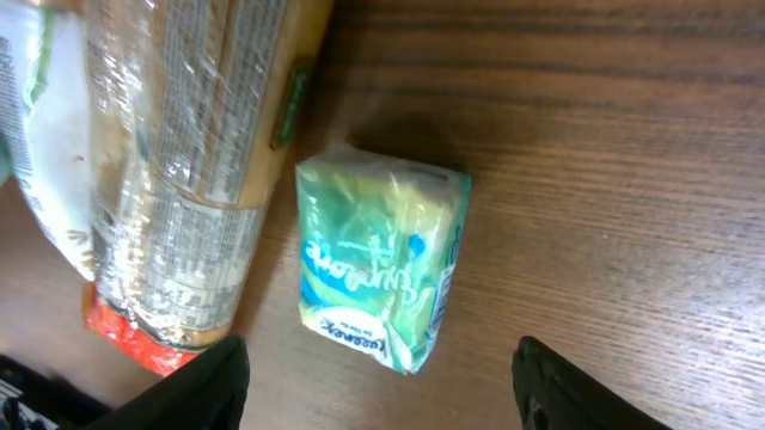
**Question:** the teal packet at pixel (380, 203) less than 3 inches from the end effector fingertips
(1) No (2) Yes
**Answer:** (2)

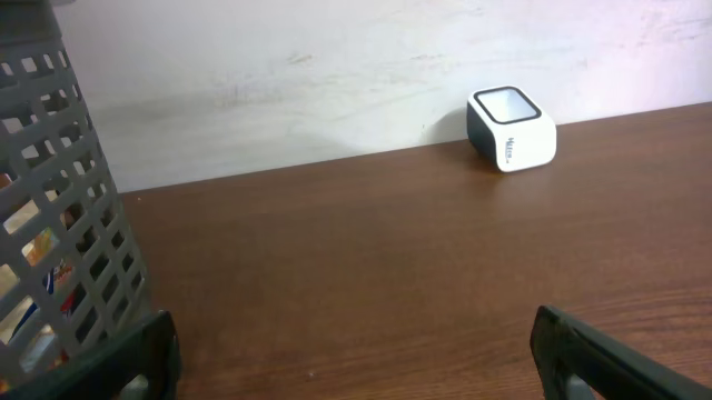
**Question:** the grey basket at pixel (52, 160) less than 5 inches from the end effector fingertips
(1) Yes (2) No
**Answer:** (2)

